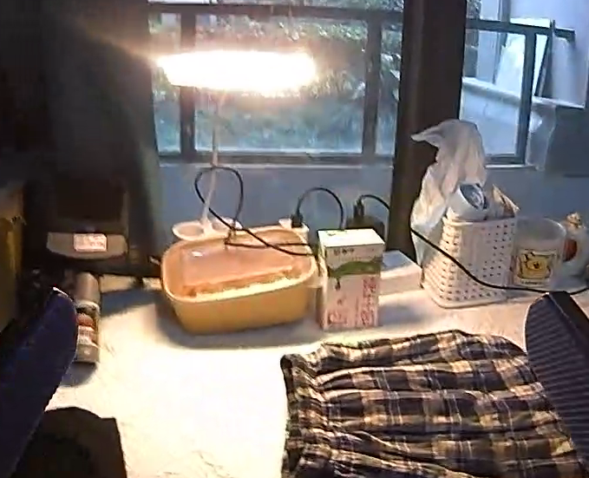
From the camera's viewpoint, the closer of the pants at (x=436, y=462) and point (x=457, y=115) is the pants at (x=436, y=462).
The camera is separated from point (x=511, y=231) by 0.619 m.
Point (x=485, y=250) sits 0.620 m from the camera.
